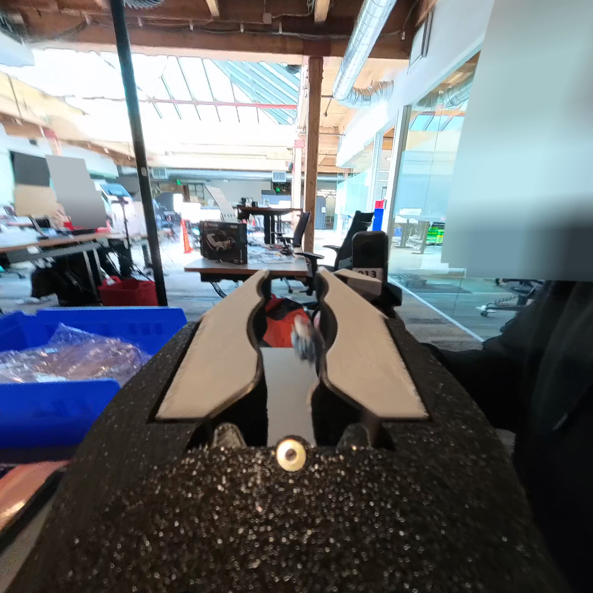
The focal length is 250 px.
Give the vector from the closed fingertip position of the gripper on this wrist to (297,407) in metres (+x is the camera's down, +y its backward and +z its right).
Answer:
(0.182, -0.220, 0.001)

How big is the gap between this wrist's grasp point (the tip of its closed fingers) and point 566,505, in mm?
323

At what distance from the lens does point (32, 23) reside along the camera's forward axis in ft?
9.842

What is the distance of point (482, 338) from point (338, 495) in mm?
2682

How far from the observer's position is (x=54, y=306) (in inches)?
99.57

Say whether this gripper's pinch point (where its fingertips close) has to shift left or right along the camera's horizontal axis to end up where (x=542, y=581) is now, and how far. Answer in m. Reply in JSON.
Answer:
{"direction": "right", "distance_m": 0.038}

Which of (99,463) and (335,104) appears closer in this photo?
(99,463)

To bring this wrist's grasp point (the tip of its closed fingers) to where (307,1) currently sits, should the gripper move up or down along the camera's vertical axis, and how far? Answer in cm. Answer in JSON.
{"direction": "up", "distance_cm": 345.7}

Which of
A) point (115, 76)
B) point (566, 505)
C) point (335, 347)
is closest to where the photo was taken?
point (335, 347)

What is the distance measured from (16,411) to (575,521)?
550mm

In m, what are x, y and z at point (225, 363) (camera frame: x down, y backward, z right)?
(0.021, -0.076, -0.022)

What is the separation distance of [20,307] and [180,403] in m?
3.682

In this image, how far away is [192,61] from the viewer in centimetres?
408.7

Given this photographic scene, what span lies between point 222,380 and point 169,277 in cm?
417.5

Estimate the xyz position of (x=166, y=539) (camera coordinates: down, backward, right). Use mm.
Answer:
(40, -41, -21)

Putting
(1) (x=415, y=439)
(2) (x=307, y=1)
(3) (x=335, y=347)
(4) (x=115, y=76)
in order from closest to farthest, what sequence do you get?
(1) (x=415, y=439) < (3) (x=335, y=347) < (2) (x=307, y=1) < (4) (x=115, y=76)

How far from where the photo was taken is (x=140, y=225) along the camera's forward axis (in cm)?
295.1

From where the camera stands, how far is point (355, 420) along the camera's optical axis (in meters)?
0.067

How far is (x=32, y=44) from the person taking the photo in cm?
302.6

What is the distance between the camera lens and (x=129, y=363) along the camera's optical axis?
15.22 inches

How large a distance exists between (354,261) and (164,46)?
448.7cm

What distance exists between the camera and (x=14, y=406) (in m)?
0.268

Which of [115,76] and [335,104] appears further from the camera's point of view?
[335,104]

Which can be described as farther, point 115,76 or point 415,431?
point 115,76

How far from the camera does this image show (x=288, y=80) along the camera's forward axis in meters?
4.022

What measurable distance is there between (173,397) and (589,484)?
0.345m

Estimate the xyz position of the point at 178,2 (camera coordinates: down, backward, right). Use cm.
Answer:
(-348.0, -294.6, -139.5)
